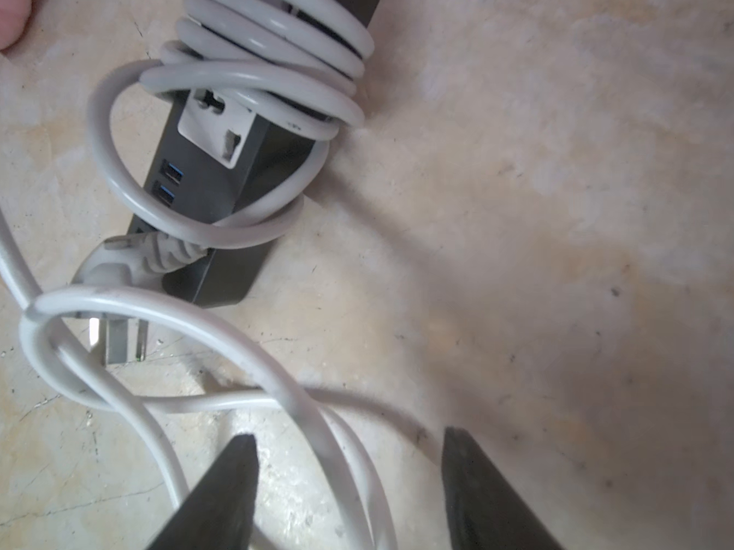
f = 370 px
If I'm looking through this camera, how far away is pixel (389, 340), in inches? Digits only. 6
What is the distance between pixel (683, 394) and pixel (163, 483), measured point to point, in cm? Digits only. 22
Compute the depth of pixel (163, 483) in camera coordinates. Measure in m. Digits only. 0.17
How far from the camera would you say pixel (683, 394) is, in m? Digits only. 0.13
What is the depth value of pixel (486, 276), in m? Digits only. 0.15
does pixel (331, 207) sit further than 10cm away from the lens Yep
